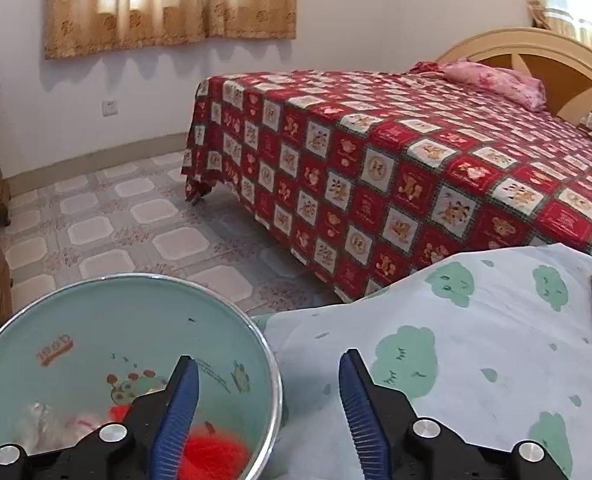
Query: Which one is more distant from the lens: the spot at pixel (234, 168) or the spot at pixel (230, 453)? Answer in JSON.
Result: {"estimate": "spot at pixel (234, 168)"}
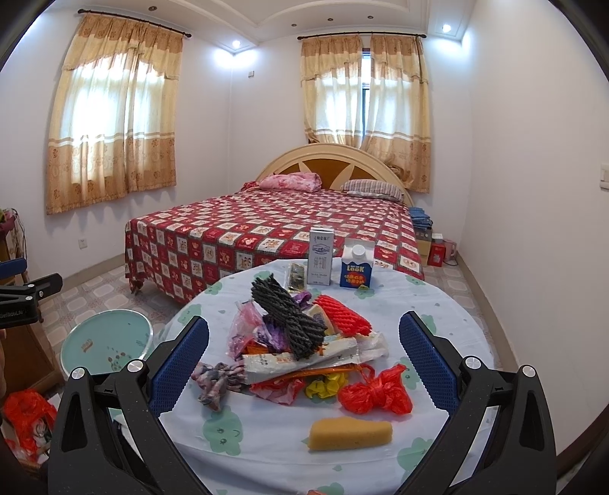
Query: Which one is more distant from the lens: the spot at pixel (199, 114) or the spot at pixel (263, 131)? Answer in JSON.
Result: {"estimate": "spot at pixel (263, 131)"}
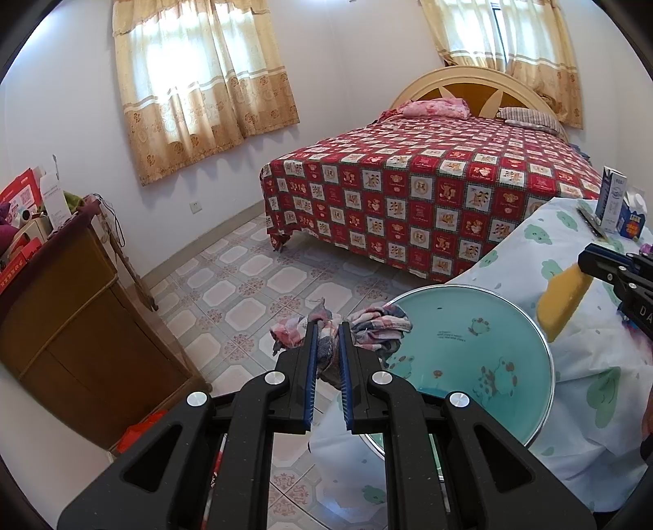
Query: Which one is more distant from the lens: the spot at pixel (212, 157) or the spot at pixel (285, 189)? Answer in JSON.
Result: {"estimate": "spot at pixel (212, 157)"}
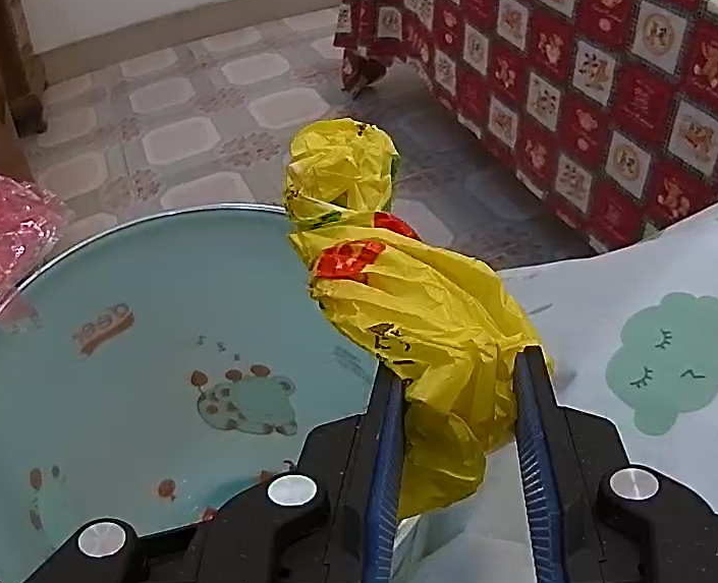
Query: Which one is more distant from the lens: the spot at pixel (114, 272) or the spot at pixel (655, 31)? Answer in JSON.
Result: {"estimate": "spot at pixel (655, 31)"}
